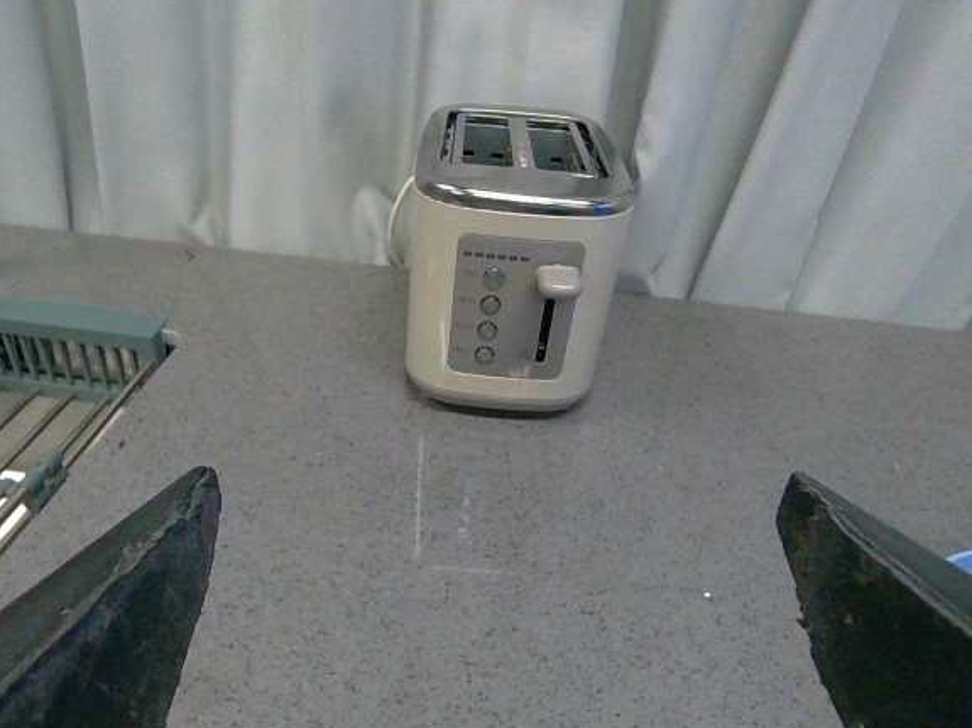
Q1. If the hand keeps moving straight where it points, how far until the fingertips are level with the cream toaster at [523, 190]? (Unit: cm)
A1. 35.5

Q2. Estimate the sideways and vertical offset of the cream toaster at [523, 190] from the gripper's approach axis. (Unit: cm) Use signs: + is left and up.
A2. -5.1, -4.8

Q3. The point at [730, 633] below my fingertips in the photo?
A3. yes

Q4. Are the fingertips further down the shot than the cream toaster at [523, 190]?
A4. yes

